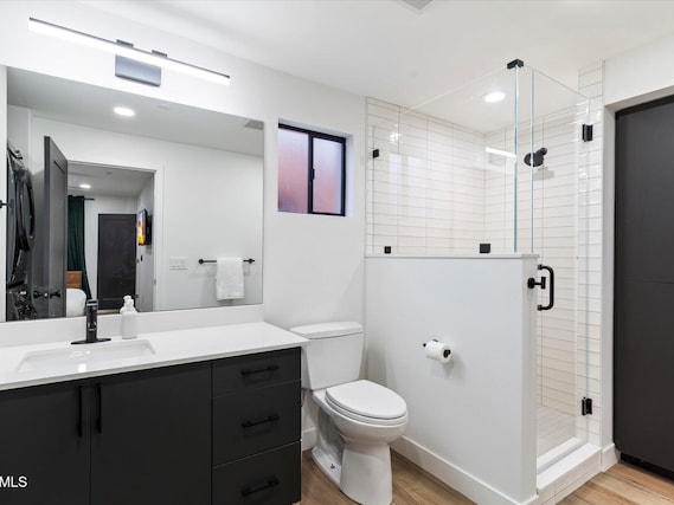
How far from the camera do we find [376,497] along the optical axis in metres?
1.86

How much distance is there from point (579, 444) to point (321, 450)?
5.25ft

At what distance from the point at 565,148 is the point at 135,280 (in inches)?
106

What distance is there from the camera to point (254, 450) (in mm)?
1610

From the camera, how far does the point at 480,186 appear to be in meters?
2.54

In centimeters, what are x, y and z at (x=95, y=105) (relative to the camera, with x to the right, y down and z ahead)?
(-121, -74, 173)

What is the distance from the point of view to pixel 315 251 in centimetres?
245

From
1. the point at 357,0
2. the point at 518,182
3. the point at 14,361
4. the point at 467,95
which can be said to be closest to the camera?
the point at 14,361

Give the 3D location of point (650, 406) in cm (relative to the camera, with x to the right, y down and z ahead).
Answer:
(182, 90, 216)

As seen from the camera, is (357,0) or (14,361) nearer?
(14,361)

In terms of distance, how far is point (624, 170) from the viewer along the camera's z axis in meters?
2.29

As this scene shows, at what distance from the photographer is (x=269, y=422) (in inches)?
65.1

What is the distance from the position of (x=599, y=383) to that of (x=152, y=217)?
2.81m

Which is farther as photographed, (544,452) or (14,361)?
(544,452)

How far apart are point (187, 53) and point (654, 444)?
3478 mm

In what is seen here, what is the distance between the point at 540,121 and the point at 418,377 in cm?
168

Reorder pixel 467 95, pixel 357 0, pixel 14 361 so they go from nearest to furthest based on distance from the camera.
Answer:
pixel 14 361, pixel 357 0, pixel 467 95

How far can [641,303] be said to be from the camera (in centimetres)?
221

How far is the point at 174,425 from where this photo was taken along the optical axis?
1413 mm

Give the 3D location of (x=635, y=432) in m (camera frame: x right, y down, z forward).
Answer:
(1.78, 1.08, 2.22)

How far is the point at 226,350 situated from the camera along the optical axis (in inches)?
60.7

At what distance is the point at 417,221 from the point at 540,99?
110 cm
